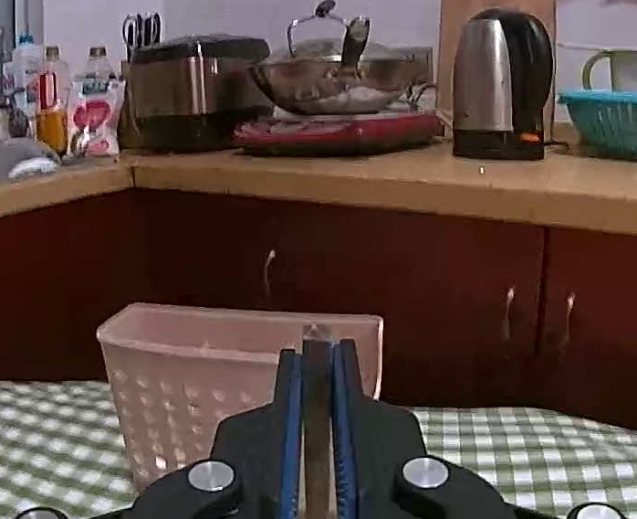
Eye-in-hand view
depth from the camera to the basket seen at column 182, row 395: 0.35 metres
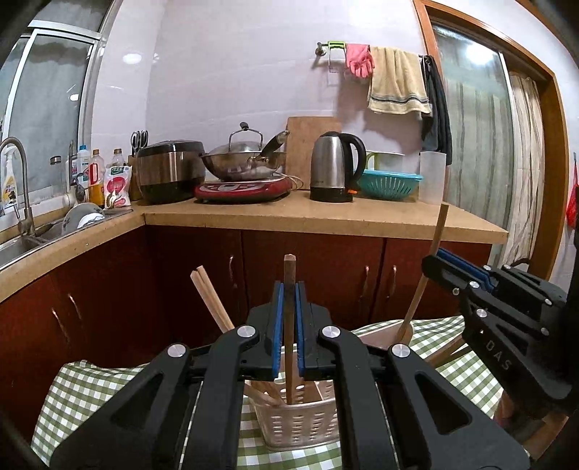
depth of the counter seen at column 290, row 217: 0.53 metres
